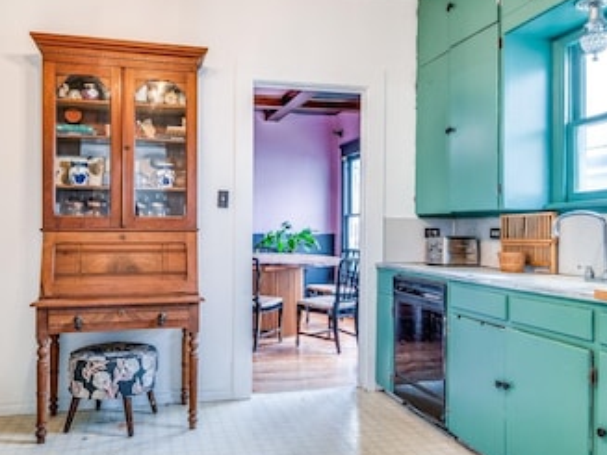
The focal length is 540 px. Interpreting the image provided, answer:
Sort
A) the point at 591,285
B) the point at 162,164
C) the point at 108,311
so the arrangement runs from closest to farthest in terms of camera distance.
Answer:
1. the point at 591,285
2. the point at 108,311
3. the point at 162,164

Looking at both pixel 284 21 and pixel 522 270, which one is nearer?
pixel 522 270

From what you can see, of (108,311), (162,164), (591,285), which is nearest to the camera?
(591,285)

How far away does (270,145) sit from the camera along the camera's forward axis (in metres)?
8.07

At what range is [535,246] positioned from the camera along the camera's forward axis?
3.17m

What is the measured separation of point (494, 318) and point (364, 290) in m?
1.35

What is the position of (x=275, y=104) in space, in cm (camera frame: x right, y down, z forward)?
(-39, -161, 716)

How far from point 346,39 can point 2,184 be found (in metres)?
2.49

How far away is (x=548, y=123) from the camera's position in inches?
128

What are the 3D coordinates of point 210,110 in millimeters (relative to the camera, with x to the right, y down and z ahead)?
(-631, -775, 3584)

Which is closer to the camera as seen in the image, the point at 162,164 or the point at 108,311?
the point at 108,311

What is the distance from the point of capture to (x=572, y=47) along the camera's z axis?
10.4ft

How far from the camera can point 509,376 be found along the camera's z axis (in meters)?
2.54

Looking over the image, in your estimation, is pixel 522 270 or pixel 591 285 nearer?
pixel 591 285

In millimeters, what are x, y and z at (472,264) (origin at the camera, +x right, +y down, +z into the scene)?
(1121, 257, 3678)

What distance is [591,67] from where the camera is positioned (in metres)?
3.08

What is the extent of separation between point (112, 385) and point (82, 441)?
1.14 ft

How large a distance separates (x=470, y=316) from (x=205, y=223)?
5.73ft

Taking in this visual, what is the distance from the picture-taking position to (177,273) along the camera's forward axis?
3.28 meters

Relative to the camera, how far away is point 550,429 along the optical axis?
2288 millimetres

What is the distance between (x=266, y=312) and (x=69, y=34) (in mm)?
3064

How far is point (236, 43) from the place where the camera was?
12.0 ft

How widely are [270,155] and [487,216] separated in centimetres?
484
